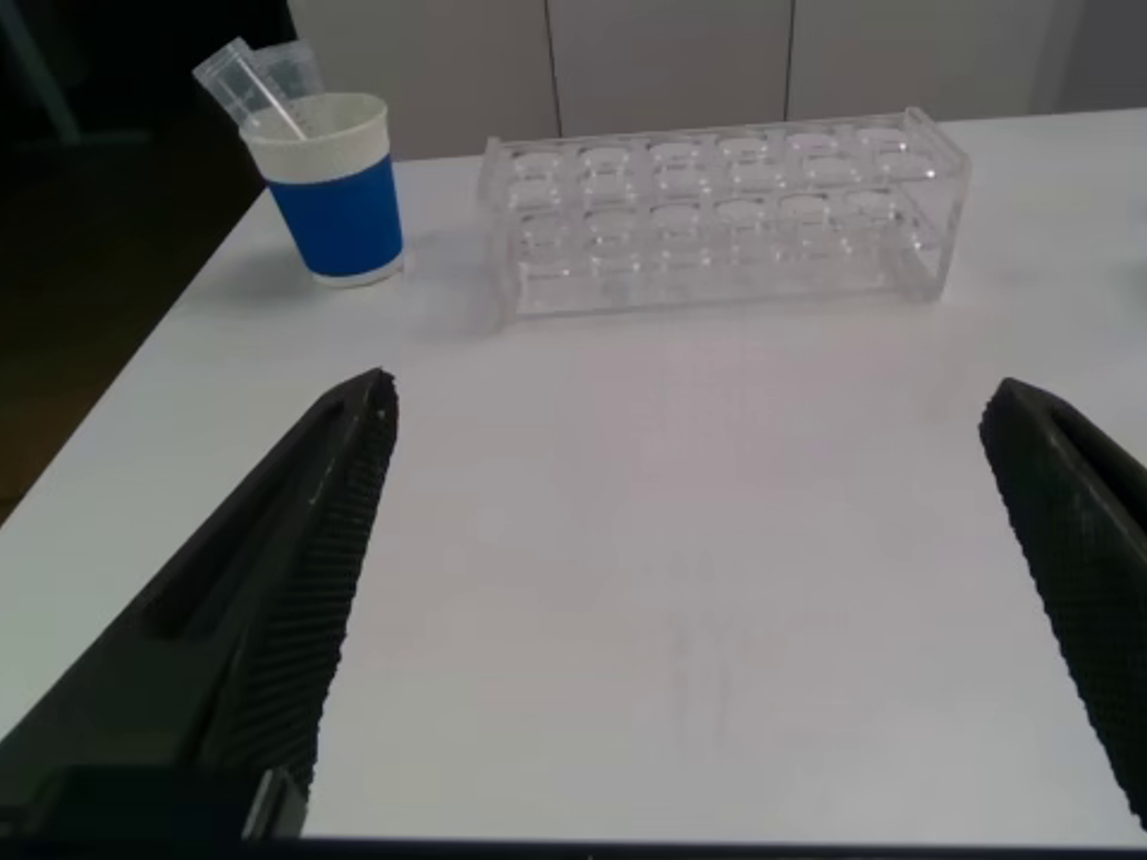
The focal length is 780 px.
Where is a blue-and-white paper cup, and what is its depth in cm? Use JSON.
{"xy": [326, 170], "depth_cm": 40.5}
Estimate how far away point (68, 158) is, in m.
2.789
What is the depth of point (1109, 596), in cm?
8.7
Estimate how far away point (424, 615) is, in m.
0.276
